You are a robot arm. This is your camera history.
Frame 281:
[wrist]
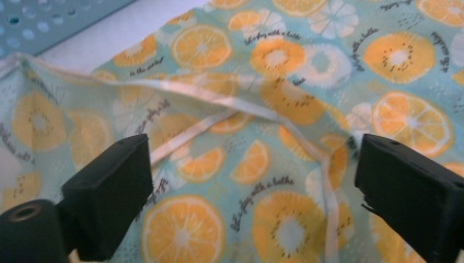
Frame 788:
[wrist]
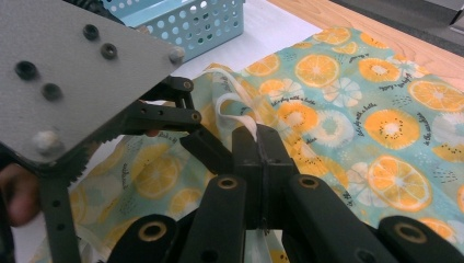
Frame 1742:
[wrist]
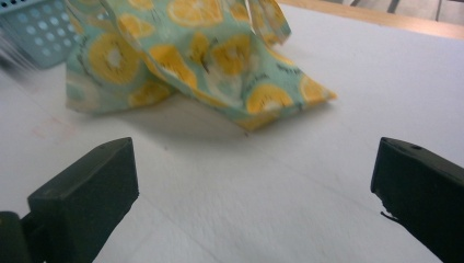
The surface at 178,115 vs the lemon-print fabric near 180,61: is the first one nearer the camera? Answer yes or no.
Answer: no
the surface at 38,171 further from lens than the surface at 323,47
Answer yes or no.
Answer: no
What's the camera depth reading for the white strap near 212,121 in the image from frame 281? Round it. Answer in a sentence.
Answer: The estimated depth of the white strap near 212,121 in the image from frame 281 from the camera is 0.18 m.
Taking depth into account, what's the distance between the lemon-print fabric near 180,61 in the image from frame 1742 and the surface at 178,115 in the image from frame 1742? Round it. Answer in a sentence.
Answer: The distance separating the lemon-print fabric near 180,61 in the image from frame 1742 and the surface at 178,115 in the image from frame 1742 is roughly 0.07 m.
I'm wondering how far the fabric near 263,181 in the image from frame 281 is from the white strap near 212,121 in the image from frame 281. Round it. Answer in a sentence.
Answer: The actual distance between the white strap near 212,121 in the image from frame 281 and the fabric near 263,181 in the image from frame 281 is close to 0.06 m.
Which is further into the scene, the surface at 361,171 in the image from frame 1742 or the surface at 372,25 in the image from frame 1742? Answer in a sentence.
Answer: Between the surface at 361,171 in the image from frame 1742 and the surface at 372,25 in the image from frame 1742, the more distant from the lens is the surface at 372,25 in the image from frame 1742.
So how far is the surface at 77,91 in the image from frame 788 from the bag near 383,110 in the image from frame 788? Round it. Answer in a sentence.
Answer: The surface at 77,91 in the image from frame 788 and the bag near 383,110 in the image from frame 788 sit about 0.27 m from each other.
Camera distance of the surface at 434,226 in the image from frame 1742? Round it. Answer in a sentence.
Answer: Measured from the camera, the surface at 434,226 in the image from frame 1742 is 0.07 m away.
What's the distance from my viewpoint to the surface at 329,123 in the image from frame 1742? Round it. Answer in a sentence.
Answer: The distance between the lens and the surface at 329,123 in the image from frame 1742 is 0.23 m.
